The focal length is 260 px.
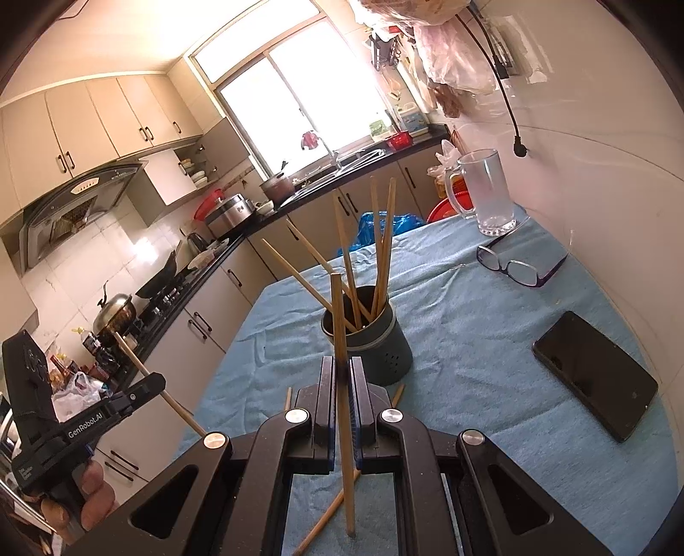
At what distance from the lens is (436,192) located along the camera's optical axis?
4.359ft

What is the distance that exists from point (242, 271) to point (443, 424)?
1538 mm

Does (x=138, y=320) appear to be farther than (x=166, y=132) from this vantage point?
No

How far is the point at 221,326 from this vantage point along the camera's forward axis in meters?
1.288

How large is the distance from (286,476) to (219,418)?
419 millimetres

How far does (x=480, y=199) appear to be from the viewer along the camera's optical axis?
0.401 m

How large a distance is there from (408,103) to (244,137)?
1335mm

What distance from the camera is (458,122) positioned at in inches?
34.58

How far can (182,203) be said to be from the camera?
67.77 inches

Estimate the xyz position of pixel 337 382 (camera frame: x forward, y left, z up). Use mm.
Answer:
(115, 0, -39)

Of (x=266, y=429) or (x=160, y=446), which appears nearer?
(x=266, y=429)

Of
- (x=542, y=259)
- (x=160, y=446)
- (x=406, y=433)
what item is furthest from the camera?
(x=160, y=446)

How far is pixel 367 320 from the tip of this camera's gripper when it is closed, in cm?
17.6

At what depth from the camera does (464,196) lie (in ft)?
2.718

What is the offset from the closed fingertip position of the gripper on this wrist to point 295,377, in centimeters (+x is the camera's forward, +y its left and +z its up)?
(26.5, 6.6, -9.3)

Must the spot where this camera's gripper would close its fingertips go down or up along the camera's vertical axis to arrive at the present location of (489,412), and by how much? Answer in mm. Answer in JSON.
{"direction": "down", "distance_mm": 79}

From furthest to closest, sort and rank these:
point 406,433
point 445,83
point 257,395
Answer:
point 445,83, point 257,395, point 406,433

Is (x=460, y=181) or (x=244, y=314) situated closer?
(x=460, y=181)

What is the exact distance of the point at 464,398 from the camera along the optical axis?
23.7 cm

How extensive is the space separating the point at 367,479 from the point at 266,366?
11.47 inches

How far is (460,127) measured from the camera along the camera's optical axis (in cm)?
89.3

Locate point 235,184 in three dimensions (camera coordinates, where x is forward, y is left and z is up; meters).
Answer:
(1.981, 0.870, 0.950)

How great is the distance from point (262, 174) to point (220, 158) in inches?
16.19

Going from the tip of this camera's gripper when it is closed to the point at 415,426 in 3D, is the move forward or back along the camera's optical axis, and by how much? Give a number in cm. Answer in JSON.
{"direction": "back", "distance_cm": 5.7}

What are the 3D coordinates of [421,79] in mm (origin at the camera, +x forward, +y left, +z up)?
(652, -296, 755)

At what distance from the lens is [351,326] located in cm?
30.0

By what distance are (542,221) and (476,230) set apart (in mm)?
319
